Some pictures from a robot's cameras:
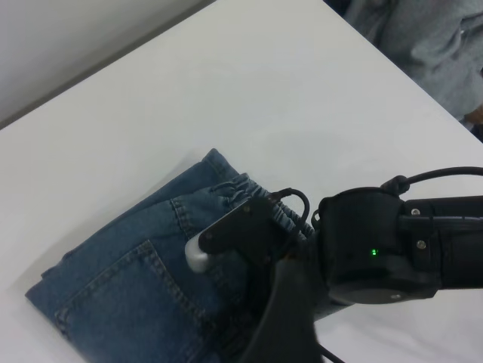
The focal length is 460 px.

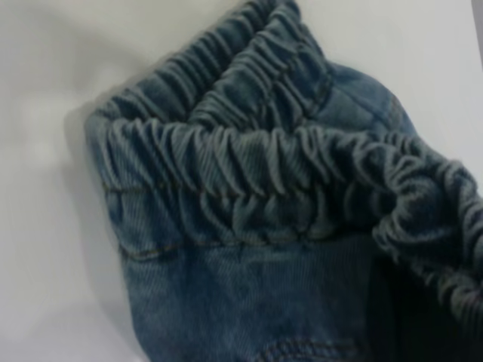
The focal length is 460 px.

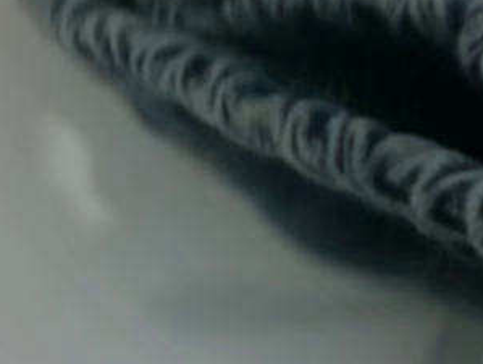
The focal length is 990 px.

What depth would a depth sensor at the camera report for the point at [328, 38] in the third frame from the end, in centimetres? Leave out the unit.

54.7

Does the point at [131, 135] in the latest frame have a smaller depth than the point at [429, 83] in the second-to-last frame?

Yes

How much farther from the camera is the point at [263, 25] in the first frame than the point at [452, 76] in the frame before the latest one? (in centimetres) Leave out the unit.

18.3

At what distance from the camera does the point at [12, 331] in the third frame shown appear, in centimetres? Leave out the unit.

20.5

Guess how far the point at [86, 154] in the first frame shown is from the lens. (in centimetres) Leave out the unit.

43.3

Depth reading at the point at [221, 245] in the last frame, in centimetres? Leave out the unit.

22.7

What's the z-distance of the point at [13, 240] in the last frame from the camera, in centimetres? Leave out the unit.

20.6

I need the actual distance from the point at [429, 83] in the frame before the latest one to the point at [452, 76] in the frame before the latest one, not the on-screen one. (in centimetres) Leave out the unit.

4.8

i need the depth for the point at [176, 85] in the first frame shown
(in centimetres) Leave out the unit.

48.6

